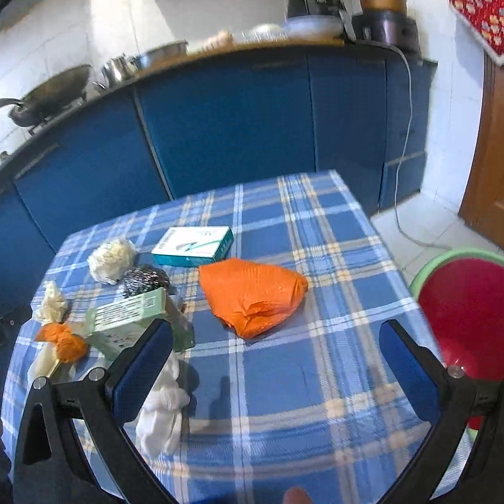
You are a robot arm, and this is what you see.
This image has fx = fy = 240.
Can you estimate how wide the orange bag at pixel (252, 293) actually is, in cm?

7.7

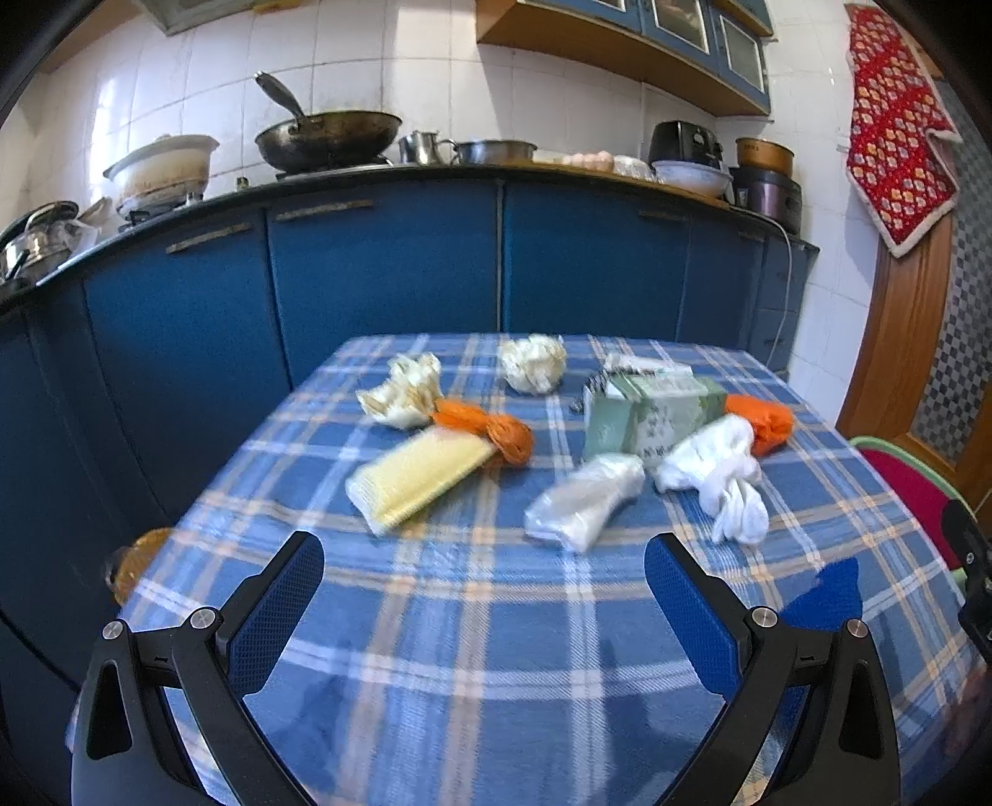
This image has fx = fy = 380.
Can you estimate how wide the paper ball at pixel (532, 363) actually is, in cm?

5.8

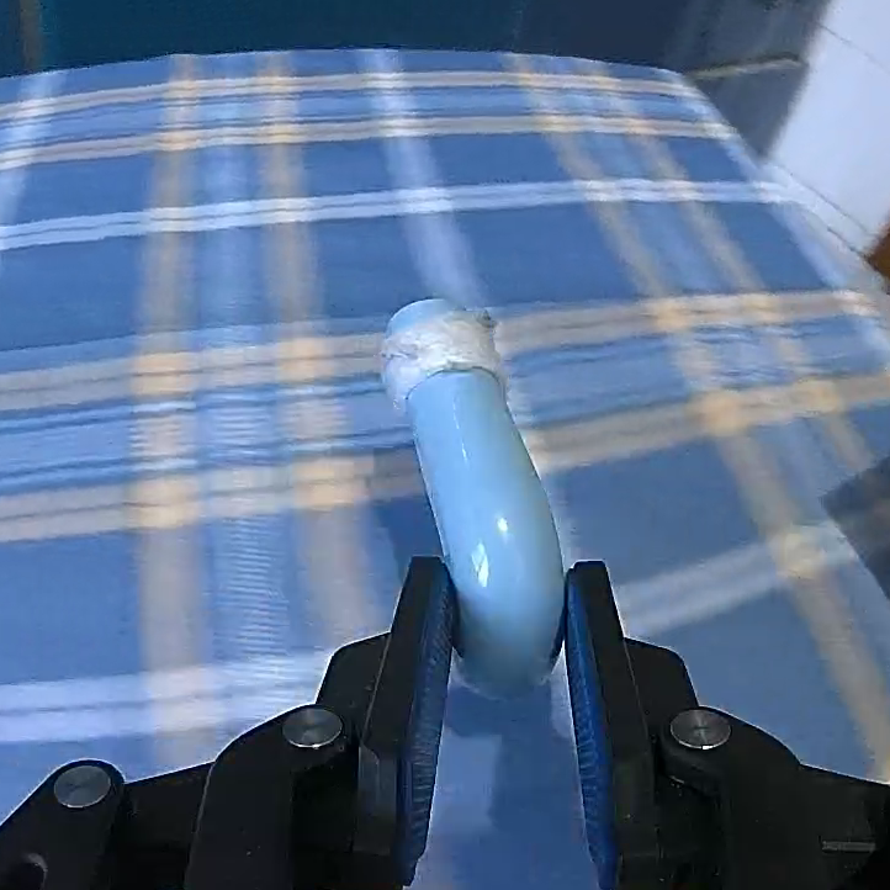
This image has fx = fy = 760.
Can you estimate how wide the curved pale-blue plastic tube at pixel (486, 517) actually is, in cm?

1.8

